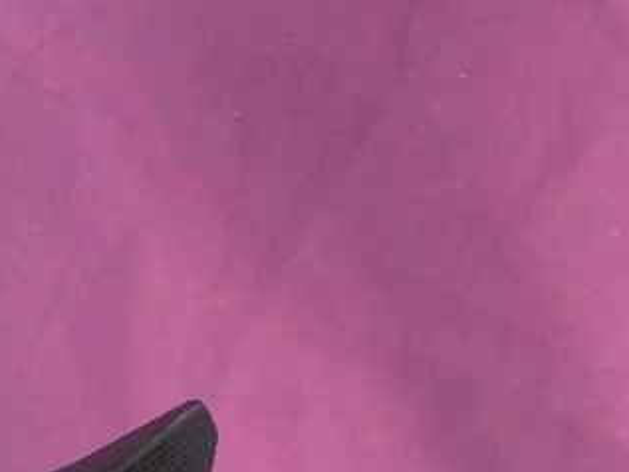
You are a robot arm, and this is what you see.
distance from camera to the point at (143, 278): 32 cm
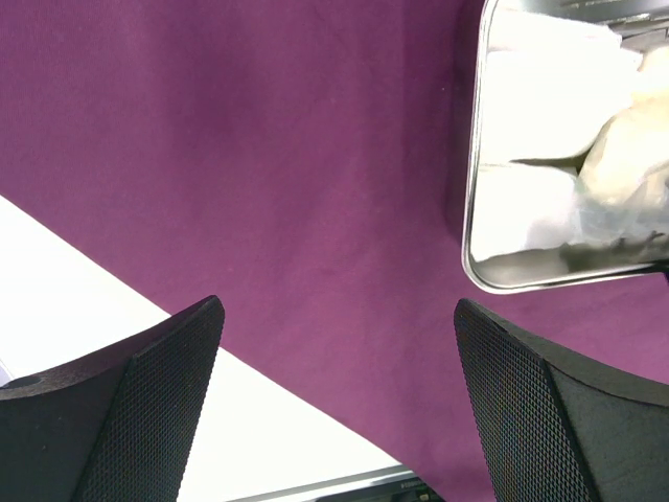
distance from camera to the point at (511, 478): 10 cm
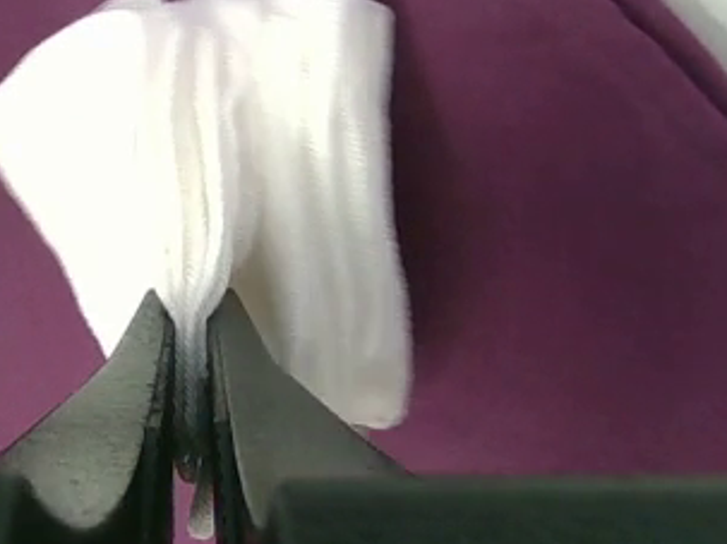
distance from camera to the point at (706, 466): 13 cm
